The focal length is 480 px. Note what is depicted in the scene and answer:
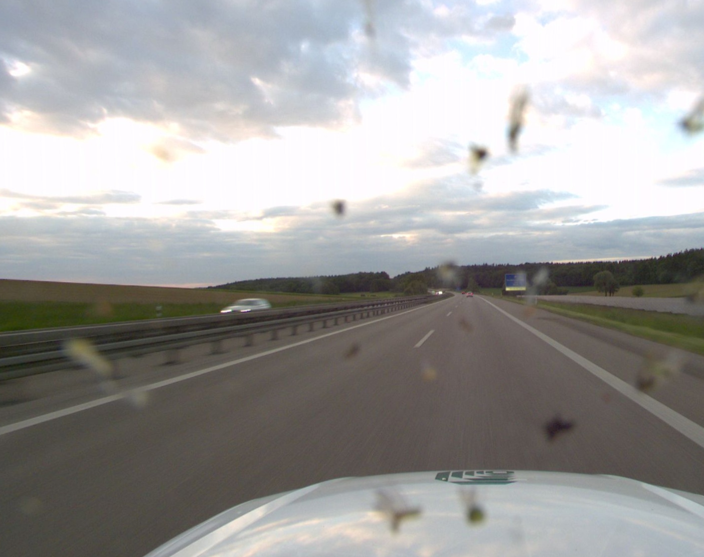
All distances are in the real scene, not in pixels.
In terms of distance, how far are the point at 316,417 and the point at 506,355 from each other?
5.97 metres

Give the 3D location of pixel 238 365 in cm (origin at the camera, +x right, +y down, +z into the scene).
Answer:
(-230, 189, 1138)

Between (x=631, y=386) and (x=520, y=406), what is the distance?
2.22 metres

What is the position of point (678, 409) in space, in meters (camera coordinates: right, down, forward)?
(4.01, 1.61, 5.20)

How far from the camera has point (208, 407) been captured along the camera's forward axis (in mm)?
7122

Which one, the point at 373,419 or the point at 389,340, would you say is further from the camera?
the point at 389,340

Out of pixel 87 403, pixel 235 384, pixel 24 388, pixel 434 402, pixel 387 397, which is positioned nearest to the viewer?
pixel 434 402

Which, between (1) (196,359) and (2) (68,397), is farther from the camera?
(1) (196,359)

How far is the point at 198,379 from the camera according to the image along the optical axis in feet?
32.0

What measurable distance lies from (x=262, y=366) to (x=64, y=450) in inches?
221

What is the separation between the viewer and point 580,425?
489cm

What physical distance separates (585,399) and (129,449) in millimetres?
5349

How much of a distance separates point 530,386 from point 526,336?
8097 mm

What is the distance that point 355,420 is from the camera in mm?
5941

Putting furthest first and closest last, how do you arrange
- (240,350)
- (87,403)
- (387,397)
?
(240,350) → (87,403) → (387,397)

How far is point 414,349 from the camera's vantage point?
42.0 feet

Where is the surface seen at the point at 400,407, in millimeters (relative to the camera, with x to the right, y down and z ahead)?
(673, 1685, 6407)

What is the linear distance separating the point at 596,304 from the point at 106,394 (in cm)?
2734

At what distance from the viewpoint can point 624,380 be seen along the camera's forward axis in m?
7.11

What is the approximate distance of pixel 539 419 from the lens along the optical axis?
529cm

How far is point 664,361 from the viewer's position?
857cm

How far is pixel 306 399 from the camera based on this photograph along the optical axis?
7.33 meters

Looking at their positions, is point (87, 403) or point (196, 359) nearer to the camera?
point (87, 403)
